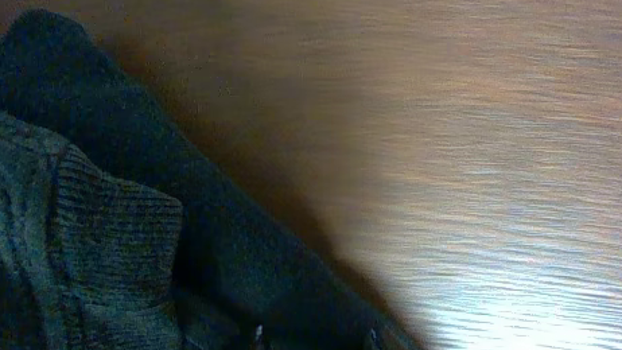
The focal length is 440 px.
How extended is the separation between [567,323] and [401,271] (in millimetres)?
44

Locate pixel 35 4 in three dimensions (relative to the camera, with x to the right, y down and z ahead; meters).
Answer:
(-0.069, -0.043, 0.110)

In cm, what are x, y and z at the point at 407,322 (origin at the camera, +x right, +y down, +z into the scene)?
(2.5, 3.8, 11.2)

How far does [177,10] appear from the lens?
10.8 cm

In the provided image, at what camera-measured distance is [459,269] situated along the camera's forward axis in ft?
0.36

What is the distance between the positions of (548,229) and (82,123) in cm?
11.4

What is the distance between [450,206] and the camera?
0.355 feet

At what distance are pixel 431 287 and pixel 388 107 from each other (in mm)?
47

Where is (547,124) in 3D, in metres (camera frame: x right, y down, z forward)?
(0.057, -0.012, 0.105)

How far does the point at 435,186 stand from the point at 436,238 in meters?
0.01

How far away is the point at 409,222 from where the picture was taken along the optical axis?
0.11 m

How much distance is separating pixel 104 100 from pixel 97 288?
0.04 meters

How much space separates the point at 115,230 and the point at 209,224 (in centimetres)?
2.0

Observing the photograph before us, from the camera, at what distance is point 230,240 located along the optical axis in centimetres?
9.9

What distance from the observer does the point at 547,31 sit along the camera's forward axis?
103mm

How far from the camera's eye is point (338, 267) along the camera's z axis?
0.11 m

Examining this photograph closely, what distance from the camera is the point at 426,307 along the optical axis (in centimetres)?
11.1

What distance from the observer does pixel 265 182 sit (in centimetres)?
11.1
